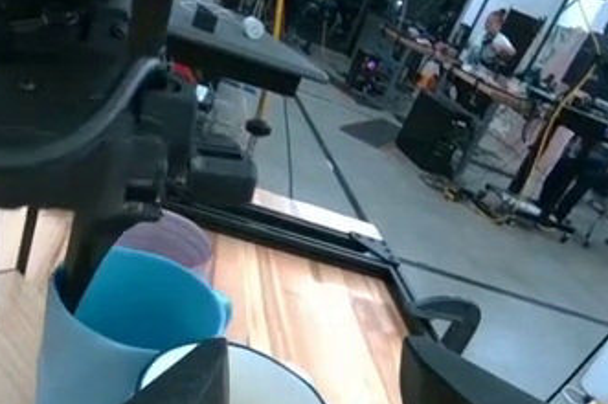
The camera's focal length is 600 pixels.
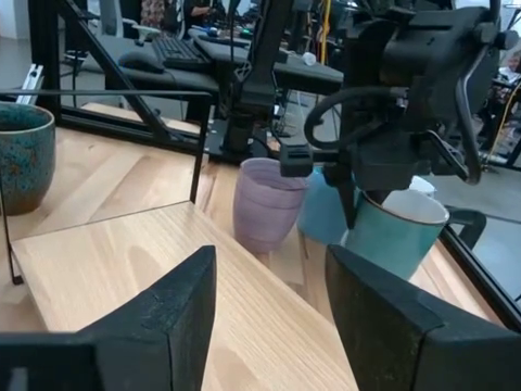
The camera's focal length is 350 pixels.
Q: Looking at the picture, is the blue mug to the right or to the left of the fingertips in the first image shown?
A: left
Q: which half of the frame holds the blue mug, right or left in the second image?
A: right
